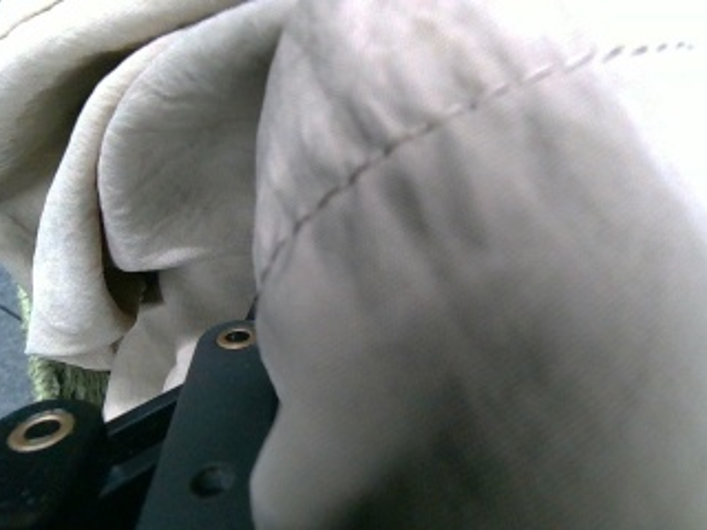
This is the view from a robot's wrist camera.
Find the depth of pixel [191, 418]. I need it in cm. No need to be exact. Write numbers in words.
Seven centimetres
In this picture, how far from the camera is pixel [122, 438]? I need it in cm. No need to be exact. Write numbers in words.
Seven centimetres
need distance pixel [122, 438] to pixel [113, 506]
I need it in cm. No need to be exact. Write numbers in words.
One centimetre
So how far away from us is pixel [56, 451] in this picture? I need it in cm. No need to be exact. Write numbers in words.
Six centimetres
